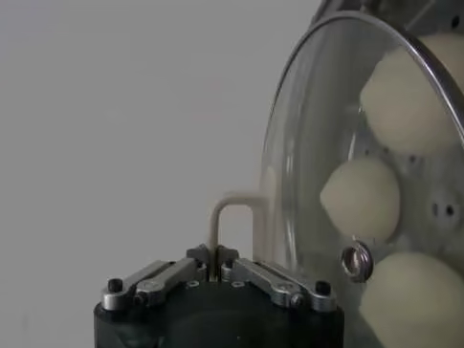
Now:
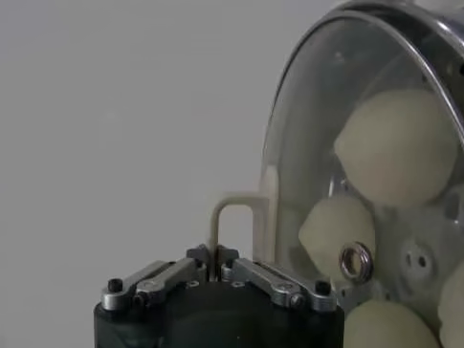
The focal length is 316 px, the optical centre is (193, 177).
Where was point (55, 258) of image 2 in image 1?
[73, 240]
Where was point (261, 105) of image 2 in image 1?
[275, 86]
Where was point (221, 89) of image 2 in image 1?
[235, 71]
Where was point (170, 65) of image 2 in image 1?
[185, 48]
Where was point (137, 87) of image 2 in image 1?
[152, 70]
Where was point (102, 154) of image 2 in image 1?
[119, 137]
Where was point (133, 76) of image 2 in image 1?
[148, 60]
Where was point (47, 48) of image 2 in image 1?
[63, 33]
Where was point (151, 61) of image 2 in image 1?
[166, 44]
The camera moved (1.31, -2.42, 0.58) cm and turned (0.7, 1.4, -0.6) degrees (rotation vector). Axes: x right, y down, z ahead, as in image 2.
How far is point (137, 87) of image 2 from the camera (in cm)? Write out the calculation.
In image 1: (152, 70)
Lens distortion: small
With the camera's turn undone = (152, 70) rotated by (-0.7, -1.4, 0.6) degrees = (145, 73)
Disparity in y = 73 - 87 = -14 px
Pixels from centre = 73 - 177 = -104 px
Depth = (focal length * move down - pixels from centre * move ahead) / disparity = (316 * (-2.42) - (-104) * 0.58) / (-14) = (-764.72 - (-60.32)) / (-14) = -704.4 / (-14) = 50.3 cm
